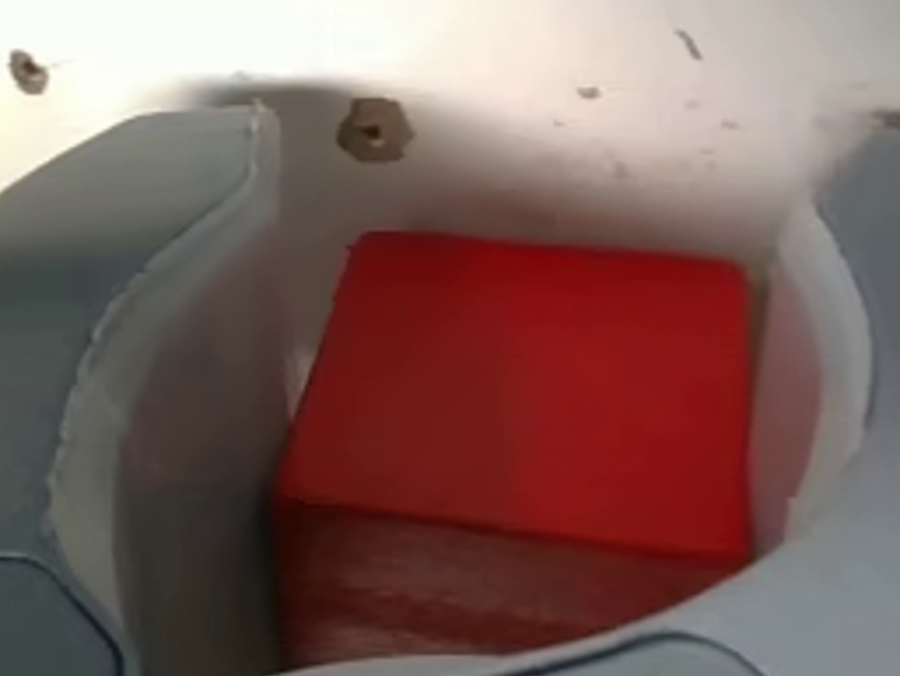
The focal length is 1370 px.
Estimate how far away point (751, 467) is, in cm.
11.5
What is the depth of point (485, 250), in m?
0.143
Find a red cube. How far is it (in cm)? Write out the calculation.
Pixel: (516, 446)
Edge pixels: (288, 450), (744, 450)
Size in pixels = 744 - 288 = 456 px
Actual size ~ 3.9 cm
Distance from the camera = focal length * actual size / size in pixels = 1370 * 3.9 / 456 = 11.7 cm
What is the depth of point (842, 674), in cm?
6.0
